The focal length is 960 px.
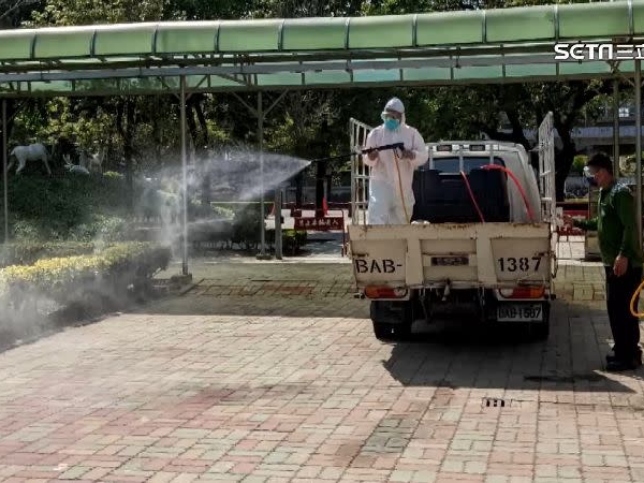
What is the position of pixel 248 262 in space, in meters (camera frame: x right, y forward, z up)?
(-1.49, 19.56, -0.42)

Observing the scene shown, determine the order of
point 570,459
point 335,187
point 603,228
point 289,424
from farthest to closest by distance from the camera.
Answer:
point 335,187 → point 603,228 → point 289,424 → point 570,459

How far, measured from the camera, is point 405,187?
10085 mm

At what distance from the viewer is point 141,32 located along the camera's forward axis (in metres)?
14.4

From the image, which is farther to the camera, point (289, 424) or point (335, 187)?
point (335, 187)

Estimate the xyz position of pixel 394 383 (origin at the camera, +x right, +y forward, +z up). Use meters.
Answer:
(0.64, 8.45, -1.25)

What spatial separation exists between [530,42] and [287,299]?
202 inches

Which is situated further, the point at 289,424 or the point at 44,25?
the point at 44,25

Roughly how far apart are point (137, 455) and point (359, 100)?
86.0ft

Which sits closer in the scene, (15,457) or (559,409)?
(15,457)

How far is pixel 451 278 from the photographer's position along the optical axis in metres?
9.47

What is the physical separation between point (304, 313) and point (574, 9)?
5.51m

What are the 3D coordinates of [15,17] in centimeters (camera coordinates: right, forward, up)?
(-882, 2783, 644)

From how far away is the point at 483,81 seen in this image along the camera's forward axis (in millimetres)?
16689

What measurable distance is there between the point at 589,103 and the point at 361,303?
21036 millimetres

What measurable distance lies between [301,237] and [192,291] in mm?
7428

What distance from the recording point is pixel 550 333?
1120 centimetres

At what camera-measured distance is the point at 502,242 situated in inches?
363

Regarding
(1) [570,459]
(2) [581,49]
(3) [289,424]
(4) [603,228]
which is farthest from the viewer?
(2) [581,49]

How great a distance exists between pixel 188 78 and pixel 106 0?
6720mm

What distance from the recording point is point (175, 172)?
30.5m

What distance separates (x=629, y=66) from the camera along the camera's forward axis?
15742 mm

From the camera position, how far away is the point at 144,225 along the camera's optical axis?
23268mm
